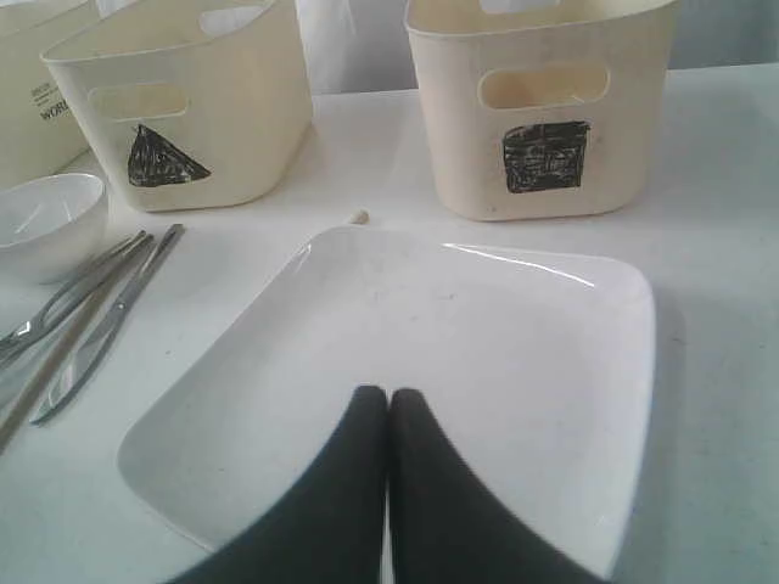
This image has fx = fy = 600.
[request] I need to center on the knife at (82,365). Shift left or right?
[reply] left
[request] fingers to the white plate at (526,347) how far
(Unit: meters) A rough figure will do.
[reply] 0.23 metres
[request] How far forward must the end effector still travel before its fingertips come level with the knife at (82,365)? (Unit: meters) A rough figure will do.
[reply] 0.25 metres
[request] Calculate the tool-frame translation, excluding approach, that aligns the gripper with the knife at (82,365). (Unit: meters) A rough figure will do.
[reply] left by 0.20 metres, then down by 0.13 metres
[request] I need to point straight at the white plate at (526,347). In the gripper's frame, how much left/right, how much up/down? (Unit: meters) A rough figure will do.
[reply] right by 0.08 metres, then down by 0.09 metres
